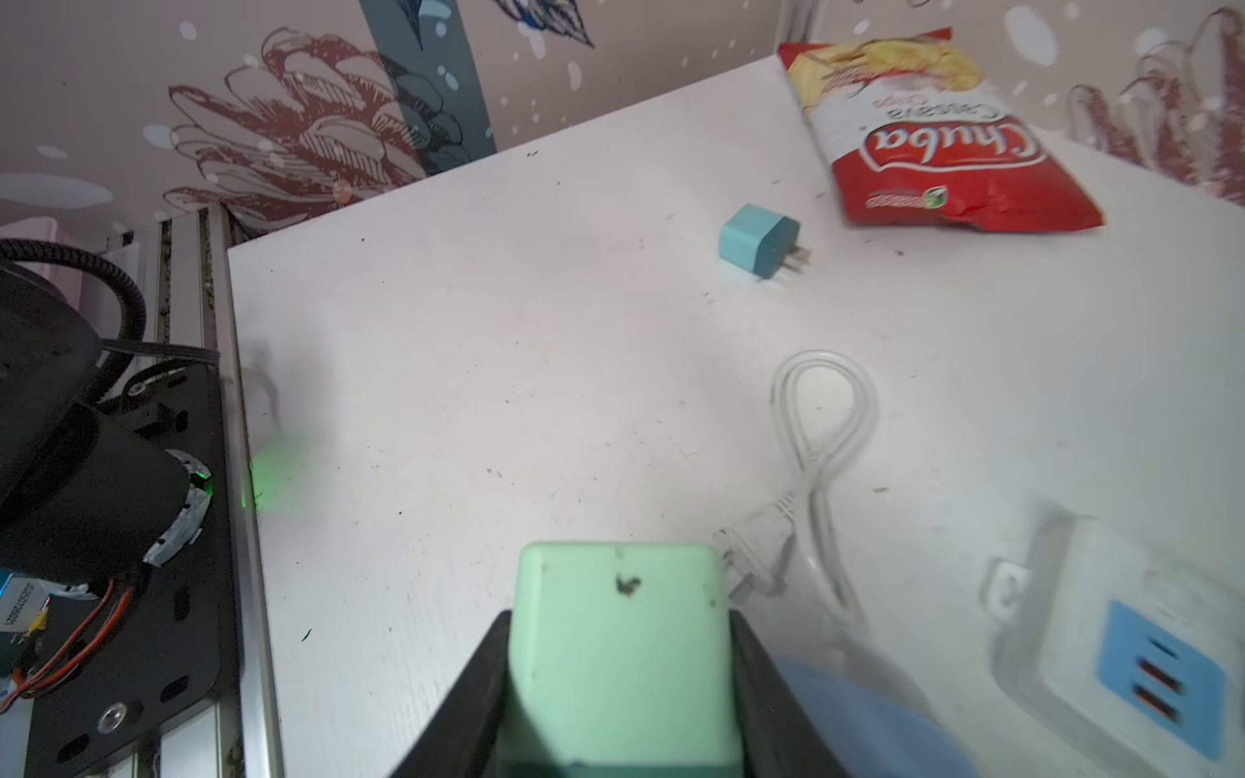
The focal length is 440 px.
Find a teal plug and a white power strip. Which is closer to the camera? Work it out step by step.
Teal plug: pixel (758, 233), depth ≈ 30.7 cm
White power strip: pixel (1122, 660), depth ≈ 15.5 cm
Depths: 15.5 < 30.7
Closer to the camera: white power strip
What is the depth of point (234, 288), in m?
0.34
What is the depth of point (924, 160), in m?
0.34
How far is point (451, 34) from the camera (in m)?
0.43
